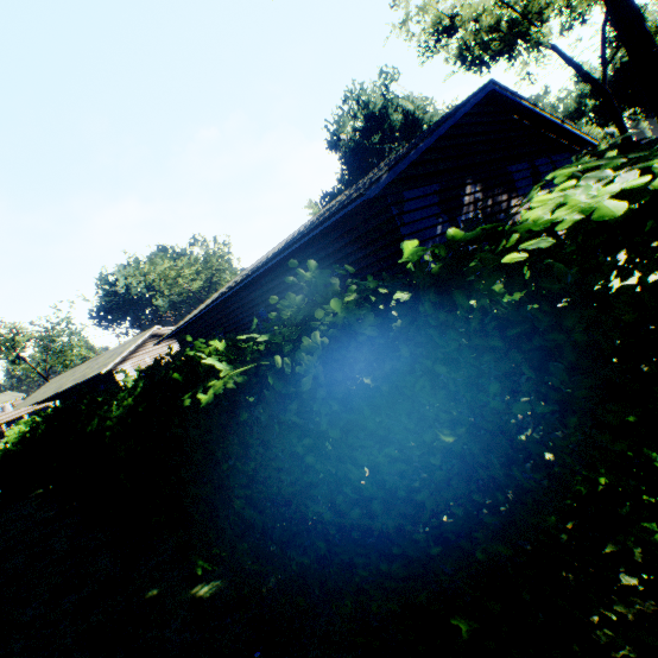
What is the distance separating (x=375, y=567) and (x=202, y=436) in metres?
2.68

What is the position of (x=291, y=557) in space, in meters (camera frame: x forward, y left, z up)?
(3.29, 0.32, -1.94)

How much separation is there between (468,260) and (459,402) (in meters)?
0.68

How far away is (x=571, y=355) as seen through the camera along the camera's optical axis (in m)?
1.20

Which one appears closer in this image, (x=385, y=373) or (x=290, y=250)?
(x=385, y=373)

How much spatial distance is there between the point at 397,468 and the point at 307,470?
1001 mm

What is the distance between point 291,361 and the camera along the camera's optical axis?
280 centimetres

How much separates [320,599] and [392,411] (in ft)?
10.4

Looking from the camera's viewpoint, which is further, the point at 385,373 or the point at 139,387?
the point at 139,387

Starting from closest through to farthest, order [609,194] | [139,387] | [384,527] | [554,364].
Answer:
[609,194], [554,364], [384,527], [139,387]

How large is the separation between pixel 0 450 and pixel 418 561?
894 inches

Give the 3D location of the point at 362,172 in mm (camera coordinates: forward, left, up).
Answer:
(58355, -5294, 24318)

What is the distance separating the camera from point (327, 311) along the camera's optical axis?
2322mm

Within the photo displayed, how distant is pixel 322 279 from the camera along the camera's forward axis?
8.44 ft

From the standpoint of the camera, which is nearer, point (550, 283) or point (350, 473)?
point (550, 283)

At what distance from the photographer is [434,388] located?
2.07 metres

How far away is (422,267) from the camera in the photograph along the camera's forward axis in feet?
6.04

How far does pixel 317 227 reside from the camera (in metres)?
8.08

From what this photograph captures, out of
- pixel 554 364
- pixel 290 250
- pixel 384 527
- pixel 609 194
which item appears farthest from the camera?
pixel 290 250

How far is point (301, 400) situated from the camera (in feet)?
9.15

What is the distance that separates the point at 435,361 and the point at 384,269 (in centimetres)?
717

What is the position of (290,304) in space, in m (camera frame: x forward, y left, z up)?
(2.52, 0.26, 0.17)

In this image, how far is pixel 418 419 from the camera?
2254 millimetres
